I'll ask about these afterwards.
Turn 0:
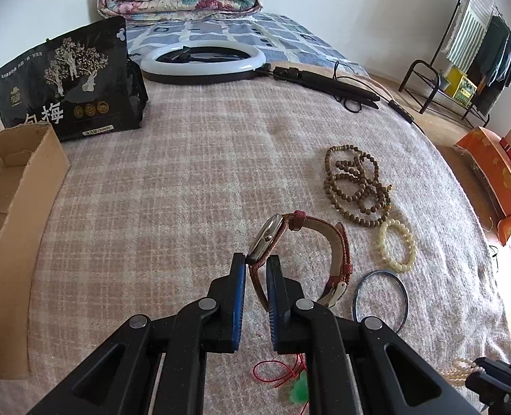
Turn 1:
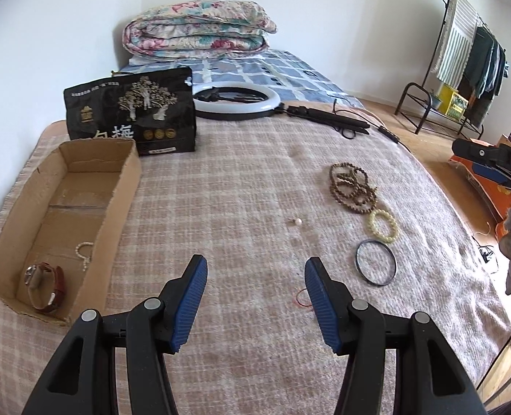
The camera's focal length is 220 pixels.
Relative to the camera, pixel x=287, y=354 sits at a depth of 18.6 cm.
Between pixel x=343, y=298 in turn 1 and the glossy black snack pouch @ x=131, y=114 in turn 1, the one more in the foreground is pixel x=343, y=298 in turn 1.
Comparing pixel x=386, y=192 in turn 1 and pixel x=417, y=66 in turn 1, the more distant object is pixel x=417, y=66 in turn 1.
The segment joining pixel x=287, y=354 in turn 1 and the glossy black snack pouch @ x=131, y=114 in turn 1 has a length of 39.3 cm.
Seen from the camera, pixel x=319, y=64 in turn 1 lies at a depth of 145.7 cm.
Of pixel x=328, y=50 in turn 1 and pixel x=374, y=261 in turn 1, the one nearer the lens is pixel x=374, y=261 in turn 1.
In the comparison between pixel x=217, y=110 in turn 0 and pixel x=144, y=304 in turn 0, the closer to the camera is pixel x=144, y=304 in turn 0.
